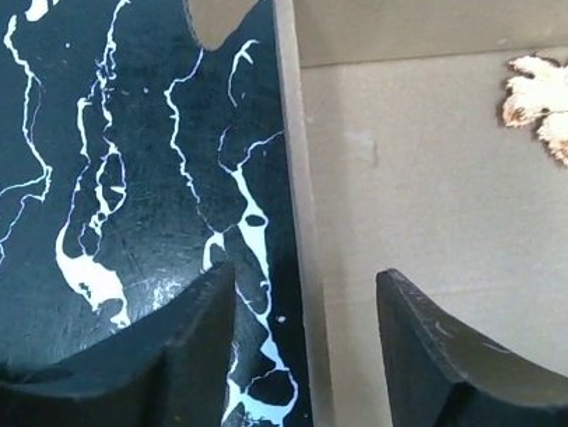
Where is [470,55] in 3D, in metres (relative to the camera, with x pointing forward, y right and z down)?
(0.206, 0.072, -0.061)

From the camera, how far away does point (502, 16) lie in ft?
0.607

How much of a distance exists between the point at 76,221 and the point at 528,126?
17.4 cm

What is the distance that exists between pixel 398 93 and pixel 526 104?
4.9 centimetres

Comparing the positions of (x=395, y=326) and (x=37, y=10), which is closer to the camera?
(x=395, y=326)

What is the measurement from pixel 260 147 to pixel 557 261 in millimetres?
119

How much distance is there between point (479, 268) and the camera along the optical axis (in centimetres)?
19.5

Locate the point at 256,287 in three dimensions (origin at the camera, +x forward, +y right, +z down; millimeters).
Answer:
(203, -10, 27)

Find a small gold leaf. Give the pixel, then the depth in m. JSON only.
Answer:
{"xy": [560, 107], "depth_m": 0.202}

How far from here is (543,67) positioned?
20.3 centimetres

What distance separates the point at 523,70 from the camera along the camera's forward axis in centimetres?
20.3

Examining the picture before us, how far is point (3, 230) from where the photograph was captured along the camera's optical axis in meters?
0.208

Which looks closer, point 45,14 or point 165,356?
point 165,356

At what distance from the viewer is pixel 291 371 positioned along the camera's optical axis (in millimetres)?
199

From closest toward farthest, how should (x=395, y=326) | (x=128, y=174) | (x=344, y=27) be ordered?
(x=395, y=326), (x=344, y=27), (x=128, y=174)

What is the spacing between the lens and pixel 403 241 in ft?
0.646

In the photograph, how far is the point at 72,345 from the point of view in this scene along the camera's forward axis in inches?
7.95

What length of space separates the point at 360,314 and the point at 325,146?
0.063 meters
